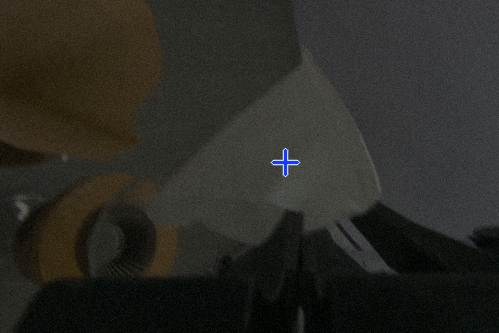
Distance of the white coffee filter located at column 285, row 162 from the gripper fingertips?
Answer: 0.029 metres
